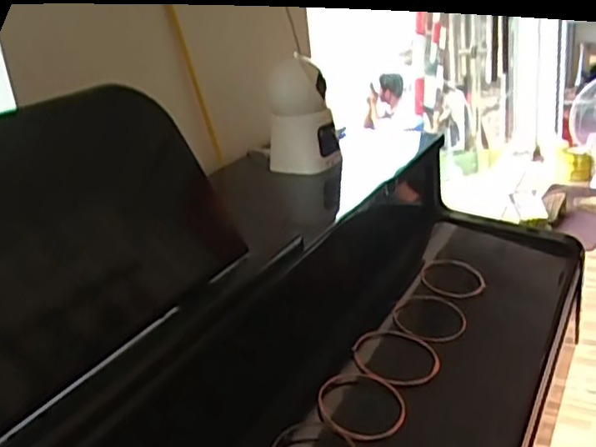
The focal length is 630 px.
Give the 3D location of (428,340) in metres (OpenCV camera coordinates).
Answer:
(0.121, 0.108, 0.585)

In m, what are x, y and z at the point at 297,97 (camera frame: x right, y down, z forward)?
(-0.001, -0.146, 0.730)

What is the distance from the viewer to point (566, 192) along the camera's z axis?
7.748 feet

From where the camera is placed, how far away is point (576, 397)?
154.3cm

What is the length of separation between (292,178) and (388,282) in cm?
26.0

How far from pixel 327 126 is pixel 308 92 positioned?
4.4 cm

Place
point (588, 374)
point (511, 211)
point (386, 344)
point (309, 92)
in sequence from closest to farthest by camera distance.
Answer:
point (386, 344) → point (309, 92) → point (588, 374) → point (511, 211)

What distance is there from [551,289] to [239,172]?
0.41 metres

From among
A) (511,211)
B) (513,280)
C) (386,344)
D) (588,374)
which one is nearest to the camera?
(386,344)

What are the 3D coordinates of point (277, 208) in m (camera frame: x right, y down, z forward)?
(-0.025, -0.019, 0.780)

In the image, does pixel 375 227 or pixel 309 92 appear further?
pixel 375 227

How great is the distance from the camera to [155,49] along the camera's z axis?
748 mm

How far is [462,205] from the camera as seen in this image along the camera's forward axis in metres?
2.74

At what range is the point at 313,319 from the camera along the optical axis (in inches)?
28.76

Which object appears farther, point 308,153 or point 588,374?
point 588,374

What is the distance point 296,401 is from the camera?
0.59 meters

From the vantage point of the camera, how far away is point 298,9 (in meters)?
1.03

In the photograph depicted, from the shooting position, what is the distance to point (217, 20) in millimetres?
812

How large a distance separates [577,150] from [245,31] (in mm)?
2125

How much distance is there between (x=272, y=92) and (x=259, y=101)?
0.03m

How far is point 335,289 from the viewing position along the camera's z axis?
76.5 centimetres

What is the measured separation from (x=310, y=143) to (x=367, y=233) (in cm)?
20.2

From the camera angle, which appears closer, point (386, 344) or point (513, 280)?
point (386, 344)
